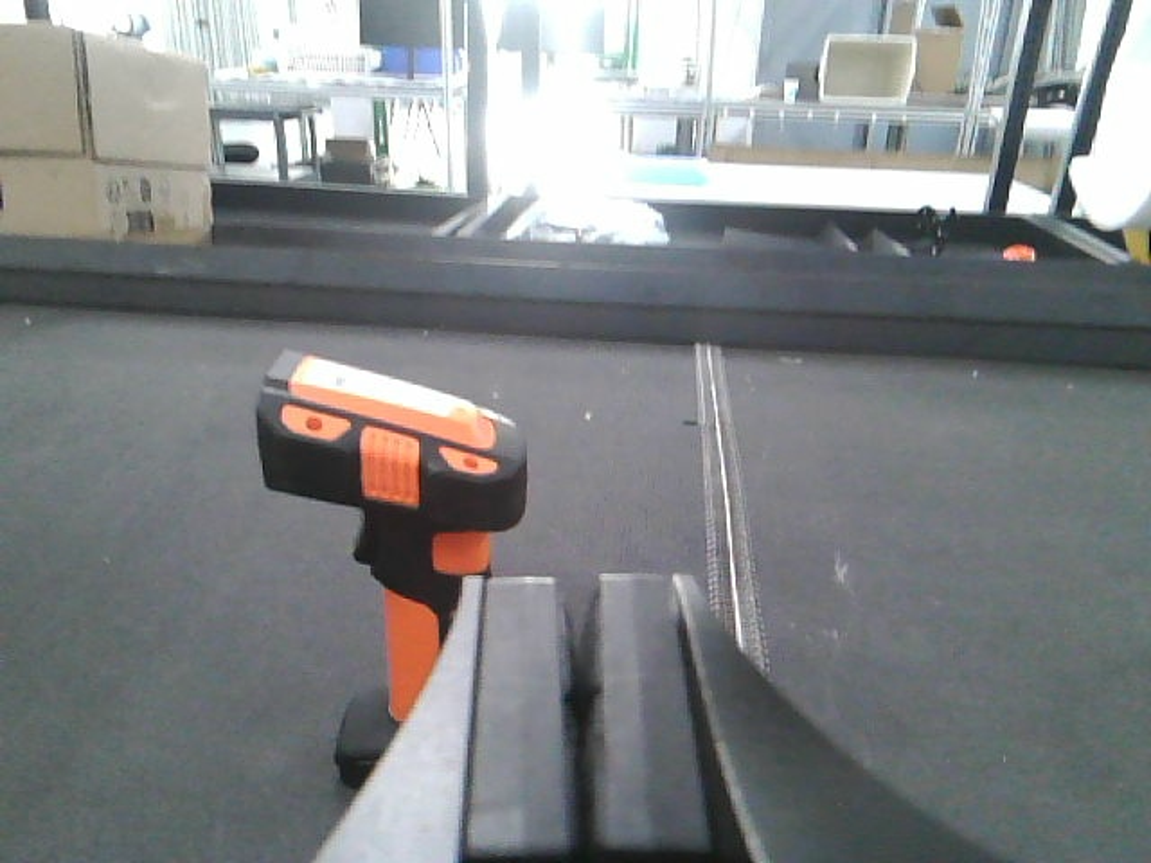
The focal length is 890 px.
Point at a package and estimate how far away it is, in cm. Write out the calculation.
Location: (54, 196)
Opposite edges: (103, 238), (107, 164)
Size in pixels = sqrt((107 - 103)**2 + (238 - 164)**2) = 74 px
Physical size ~ 8.1 cm
Distance from the camera = focal length * physical size / size in pixels = 890 * 8.1 / 74 = 97.4 cm
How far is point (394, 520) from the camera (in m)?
0.34
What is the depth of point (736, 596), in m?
0.53
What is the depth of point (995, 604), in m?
0.53
